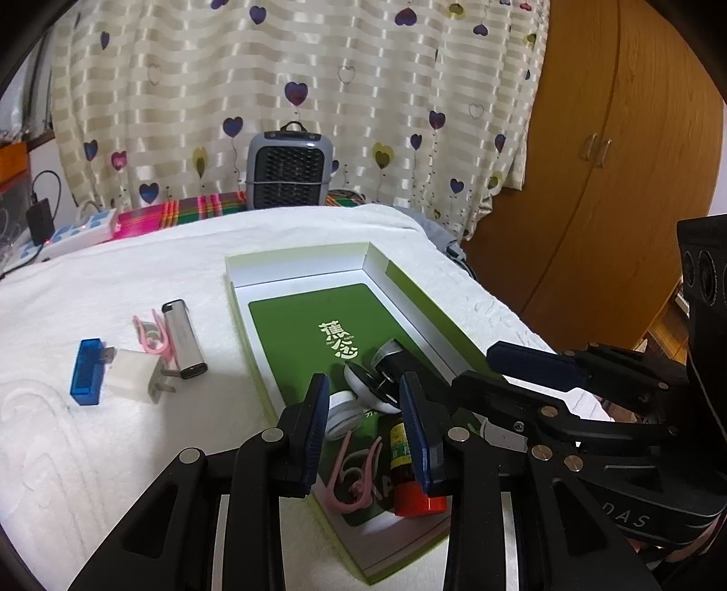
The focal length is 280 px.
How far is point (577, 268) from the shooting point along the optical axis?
2.191 ft

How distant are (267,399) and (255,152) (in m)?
0.32

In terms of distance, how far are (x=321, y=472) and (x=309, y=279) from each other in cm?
17.8

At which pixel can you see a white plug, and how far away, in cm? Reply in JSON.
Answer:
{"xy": [136, 377], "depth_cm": 13.2}

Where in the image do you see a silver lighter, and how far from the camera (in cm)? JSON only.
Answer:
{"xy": [184, 338], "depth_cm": 17.7}

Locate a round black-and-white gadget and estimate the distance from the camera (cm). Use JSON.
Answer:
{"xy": [367, 386], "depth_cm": 15.2}

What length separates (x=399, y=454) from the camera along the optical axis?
0.434ft

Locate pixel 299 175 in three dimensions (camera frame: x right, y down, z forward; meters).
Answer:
(-0.085, -0.180, 0.341)

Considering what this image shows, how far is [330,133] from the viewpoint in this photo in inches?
24.13

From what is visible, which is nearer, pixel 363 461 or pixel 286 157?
pixel 363 461

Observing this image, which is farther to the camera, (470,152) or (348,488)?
(470,152)

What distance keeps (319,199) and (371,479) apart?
348mm

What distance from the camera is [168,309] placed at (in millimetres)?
192

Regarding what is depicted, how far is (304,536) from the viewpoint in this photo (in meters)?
0.11

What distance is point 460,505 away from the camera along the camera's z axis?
5.1cm

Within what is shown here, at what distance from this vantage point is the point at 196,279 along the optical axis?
23.3cm

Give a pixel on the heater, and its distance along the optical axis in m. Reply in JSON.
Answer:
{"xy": [291, 170], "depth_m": 0.332}

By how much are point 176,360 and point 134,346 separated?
5.0 centimetres

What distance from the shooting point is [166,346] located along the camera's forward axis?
16.2 centimetres

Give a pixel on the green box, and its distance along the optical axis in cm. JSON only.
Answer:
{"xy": [420, 300], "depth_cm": 23.5}

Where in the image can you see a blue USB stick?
[86,372]

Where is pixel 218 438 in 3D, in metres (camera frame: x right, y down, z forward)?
(-0.087, 0.078, 0.139)

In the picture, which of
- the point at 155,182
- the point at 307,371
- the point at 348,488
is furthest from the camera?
the point at 155,182
